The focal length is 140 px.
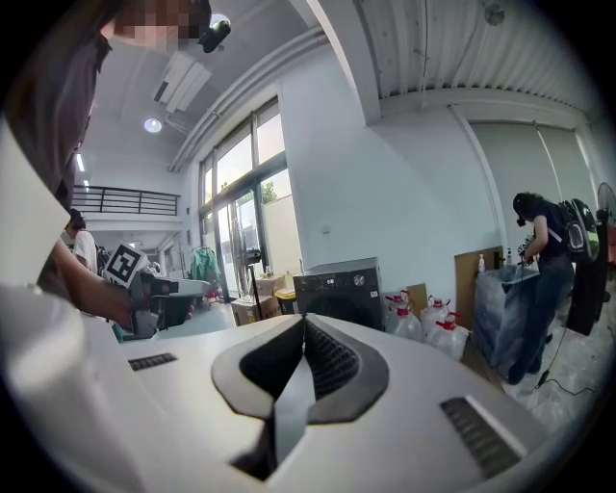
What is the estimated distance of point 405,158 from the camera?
1293 mm

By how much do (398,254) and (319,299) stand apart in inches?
39.84

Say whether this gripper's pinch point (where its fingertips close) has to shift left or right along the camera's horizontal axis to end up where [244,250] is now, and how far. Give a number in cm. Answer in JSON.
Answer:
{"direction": "left", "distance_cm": 64.5}

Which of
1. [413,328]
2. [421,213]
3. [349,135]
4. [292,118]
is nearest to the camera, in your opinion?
[413,328]

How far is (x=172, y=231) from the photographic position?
386.1 cm

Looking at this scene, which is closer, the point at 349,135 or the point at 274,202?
the point at 349,135

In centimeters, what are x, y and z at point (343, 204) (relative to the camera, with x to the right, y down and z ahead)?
(40.3, -48.3, 165.2)

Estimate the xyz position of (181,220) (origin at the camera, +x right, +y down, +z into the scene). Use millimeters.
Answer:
(-4437, -865, 4097)

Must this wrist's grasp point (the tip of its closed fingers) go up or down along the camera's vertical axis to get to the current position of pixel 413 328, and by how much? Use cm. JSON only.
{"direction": "down", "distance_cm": 51.0}

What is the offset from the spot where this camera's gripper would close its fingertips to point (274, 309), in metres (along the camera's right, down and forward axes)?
(-0.450, 0.806, 1.739)

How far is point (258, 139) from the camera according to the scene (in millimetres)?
2804

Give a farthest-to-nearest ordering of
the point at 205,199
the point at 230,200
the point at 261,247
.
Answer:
the point at 205,199 > the point at 230,200 > the point at 261,247

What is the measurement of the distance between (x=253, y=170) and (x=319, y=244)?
7.008 feet

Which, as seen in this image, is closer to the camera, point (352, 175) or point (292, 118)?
point (352, 175)

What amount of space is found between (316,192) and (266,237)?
1.359 m

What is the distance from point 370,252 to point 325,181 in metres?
1.017

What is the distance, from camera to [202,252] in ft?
9.998

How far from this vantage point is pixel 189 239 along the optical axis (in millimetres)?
3766

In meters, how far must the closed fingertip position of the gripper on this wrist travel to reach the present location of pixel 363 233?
1.592

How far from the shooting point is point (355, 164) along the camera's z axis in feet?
5.099

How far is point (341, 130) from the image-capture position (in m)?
1.595

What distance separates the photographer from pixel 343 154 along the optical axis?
1610mm

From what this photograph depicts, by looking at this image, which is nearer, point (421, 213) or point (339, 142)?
point (421, 213)

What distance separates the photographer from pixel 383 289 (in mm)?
1478

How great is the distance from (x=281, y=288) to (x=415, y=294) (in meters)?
1.710

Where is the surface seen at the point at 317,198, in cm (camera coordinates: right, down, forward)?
(10.6, -59.7, 180.1)

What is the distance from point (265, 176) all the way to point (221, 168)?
195.8cm
